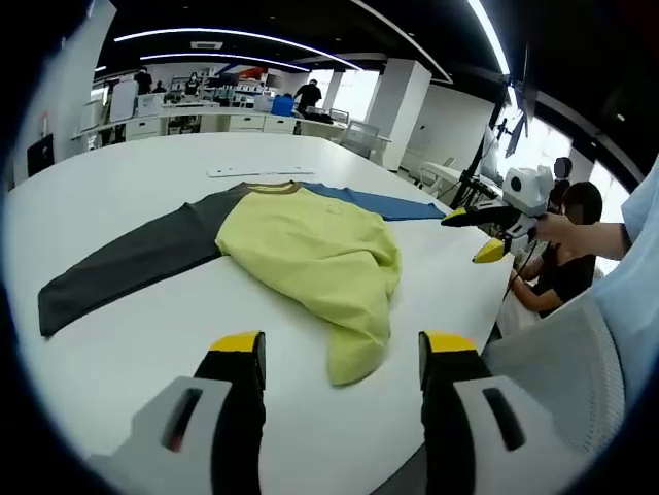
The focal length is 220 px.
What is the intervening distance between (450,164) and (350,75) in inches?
165.29

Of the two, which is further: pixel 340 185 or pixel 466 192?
pixel 466 192

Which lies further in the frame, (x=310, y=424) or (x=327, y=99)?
(x=327, y=99)

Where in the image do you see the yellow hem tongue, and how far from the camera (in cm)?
(355, 356), 16.6 cm

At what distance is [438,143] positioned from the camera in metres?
4.19

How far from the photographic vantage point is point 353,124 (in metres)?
2.76

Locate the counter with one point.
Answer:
(135, 341)

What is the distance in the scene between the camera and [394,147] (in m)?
4.12

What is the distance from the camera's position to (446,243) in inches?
17.96

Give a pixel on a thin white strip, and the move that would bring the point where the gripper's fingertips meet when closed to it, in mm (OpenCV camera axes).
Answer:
[257,170], offset (-203, -227, 373)

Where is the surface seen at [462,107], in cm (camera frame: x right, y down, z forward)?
(270.2, -293.7, 354.5)

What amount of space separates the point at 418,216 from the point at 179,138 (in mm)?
935

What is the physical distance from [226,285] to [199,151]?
57.4 cm

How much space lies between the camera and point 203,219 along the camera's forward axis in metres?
0.28

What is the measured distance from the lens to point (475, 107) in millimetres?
3360

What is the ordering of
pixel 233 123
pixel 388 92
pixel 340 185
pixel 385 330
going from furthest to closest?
pixel 388 92 → pixel 233 123 → pixel 340 185 → pixel 385 330

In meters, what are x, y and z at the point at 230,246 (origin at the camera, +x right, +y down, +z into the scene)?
(-0.130, 0.006, 0.234)

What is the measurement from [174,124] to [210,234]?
4.57m

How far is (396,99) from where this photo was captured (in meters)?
3.53

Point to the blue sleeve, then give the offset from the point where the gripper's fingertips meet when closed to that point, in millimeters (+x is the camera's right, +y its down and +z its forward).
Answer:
(386, 203), offset (121, -146, 414)

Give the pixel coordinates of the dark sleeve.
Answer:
[113, 270]

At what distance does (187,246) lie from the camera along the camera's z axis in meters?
0.23
